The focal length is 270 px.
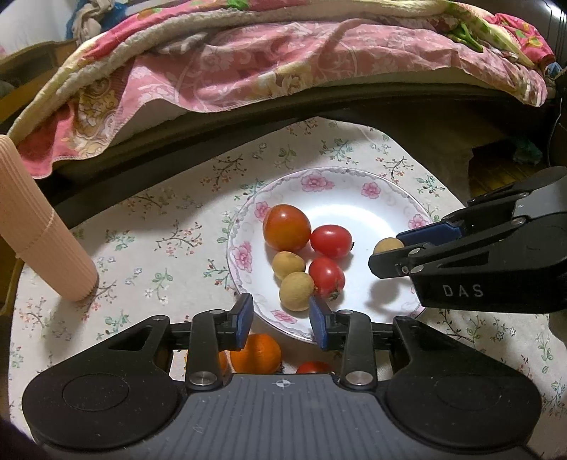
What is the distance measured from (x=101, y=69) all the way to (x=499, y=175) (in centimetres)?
115.2

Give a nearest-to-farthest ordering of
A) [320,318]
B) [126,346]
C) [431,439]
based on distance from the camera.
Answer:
[431,439] → [126,346] → [320,318]

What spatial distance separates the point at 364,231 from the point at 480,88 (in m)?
0.537

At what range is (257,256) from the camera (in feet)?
0.758

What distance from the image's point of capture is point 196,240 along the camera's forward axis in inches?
10.52

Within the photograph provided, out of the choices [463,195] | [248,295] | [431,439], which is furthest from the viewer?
[463,195]

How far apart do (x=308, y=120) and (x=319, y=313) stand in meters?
0.265

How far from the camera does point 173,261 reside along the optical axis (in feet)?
0.826

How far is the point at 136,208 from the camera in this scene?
0.299 m

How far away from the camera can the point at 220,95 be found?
0.819 ft

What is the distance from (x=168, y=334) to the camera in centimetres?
8.9

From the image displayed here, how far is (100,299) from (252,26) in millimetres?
364

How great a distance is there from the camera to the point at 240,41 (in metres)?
0.245

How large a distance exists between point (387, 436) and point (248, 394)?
0.031 metres

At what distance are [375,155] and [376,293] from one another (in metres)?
0.206

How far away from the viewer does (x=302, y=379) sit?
5.8cm

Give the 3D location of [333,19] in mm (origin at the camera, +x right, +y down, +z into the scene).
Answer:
(77, -330, 292)

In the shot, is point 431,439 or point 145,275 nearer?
point 431,439

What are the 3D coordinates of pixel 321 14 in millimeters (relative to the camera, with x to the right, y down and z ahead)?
(57, -330, 283)

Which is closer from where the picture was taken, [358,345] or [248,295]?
[358,345]

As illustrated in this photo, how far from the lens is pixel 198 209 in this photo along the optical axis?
29.5 centimetres

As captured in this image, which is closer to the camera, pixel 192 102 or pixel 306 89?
pixel 192 102

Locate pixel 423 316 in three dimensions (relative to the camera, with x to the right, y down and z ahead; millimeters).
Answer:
(118, 66, 195)
